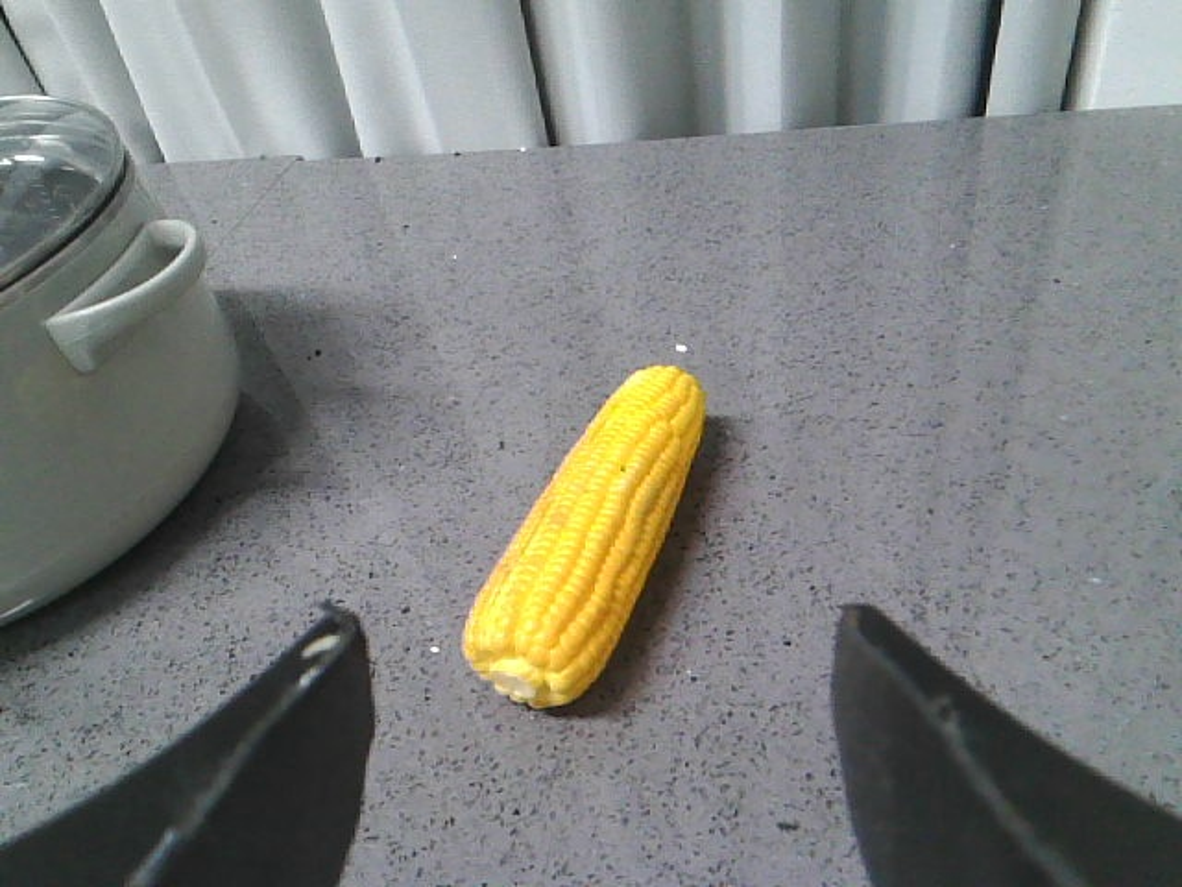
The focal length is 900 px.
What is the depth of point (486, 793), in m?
0.300
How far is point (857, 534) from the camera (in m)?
0.358
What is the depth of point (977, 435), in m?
0.390
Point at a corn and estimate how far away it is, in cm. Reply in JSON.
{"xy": [547, 618], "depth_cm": 29.4}
